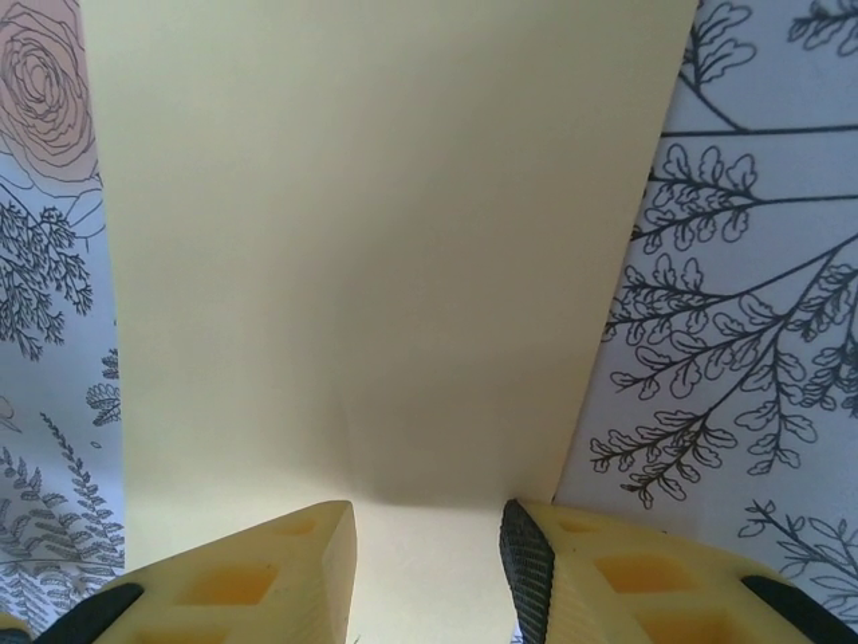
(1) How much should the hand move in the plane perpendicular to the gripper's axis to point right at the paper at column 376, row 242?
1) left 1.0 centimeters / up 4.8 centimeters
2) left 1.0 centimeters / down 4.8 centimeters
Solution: 1)
